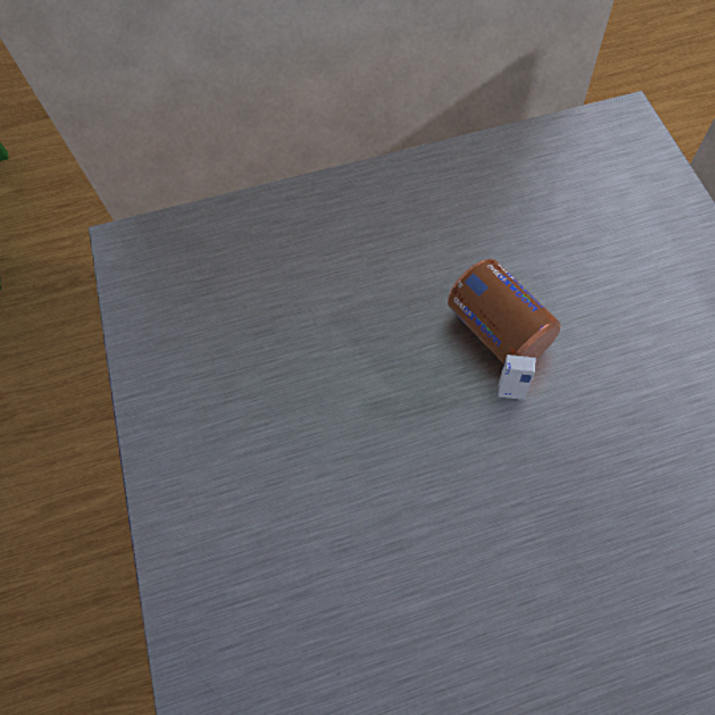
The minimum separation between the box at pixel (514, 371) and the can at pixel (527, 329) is 0.005 m.
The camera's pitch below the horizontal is 63 degrees.
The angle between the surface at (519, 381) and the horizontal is 90 degrees.
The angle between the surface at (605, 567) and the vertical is 90 degrees.
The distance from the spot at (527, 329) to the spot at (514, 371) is 0.049 m.
